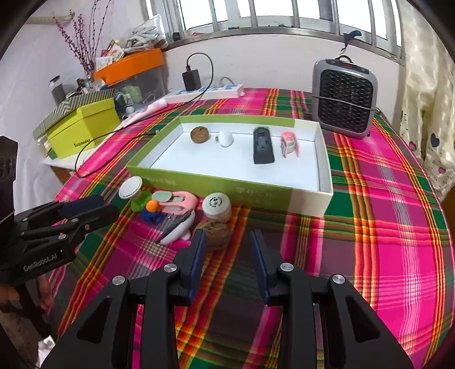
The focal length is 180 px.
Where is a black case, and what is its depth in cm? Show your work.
Pixel: (263, 145)
Endpoints: (253, 145), (272, 145)
Apparent span = 272 - 253 = 19 px
Actual span ≈ 2.4 cm
Depth = focal length · actual span / apparent span = 180 · 2.4 / 19 = 22.7 cm
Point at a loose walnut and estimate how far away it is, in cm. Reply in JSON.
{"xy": [213, 231], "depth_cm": 13.6}
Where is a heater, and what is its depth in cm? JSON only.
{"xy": [343, 96], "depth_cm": 19.9}
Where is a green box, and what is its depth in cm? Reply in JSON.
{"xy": [324, 186], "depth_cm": 16.0}
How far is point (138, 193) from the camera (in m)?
0.181
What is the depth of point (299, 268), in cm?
7.5
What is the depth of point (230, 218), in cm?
17.0
